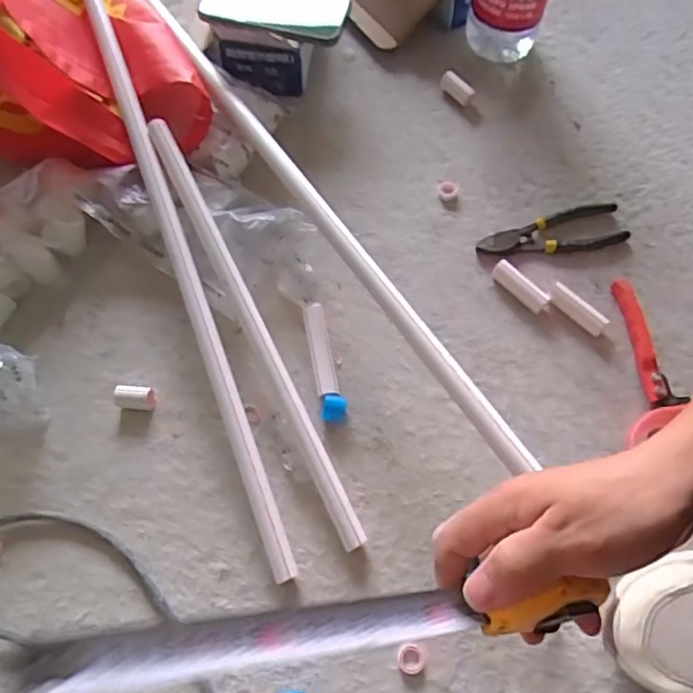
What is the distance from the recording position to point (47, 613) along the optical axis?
0.508 m

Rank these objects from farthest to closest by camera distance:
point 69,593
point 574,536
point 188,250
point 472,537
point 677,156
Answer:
point 677,156 → point 188,250 → point 69,593 → point 472,537 → point 574,536

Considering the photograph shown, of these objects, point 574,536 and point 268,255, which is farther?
point 268,255

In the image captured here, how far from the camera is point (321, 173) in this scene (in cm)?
69.5

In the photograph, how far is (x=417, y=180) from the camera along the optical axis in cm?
69.6

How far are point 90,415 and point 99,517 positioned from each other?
3.79 inches

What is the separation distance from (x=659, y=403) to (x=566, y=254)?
7.02 inches

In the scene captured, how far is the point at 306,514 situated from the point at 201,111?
426 millimetres

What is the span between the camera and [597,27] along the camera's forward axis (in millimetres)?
802

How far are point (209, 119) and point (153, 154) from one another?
73 mm

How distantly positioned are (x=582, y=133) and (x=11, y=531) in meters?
0.723

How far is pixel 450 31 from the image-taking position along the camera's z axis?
78.2 centimetres

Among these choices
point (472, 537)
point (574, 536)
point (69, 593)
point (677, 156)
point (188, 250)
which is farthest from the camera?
point (677, 156)

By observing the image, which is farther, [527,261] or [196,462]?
[527,261]

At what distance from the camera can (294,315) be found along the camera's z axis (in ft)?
2.040

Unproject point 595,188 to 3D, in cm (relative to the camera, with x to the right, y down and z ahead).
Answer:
(27.5, -17.4, 68.6)

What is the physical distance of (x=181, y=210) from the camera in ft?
2.052

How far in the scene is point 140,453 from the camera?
0.567 metres

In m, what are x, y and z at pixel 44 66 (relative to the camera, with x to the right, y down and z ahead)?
(-0.289, -0.268, 0.595)

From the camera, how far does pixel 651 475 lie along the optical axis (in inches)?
12.05

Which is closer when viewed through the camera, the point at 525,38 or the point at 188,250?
the point at 188,250

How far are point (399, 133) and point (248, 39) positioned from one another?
0.194m

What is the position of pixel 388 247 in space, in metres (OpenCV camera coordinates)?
(0.045, -0.105, 0.660)
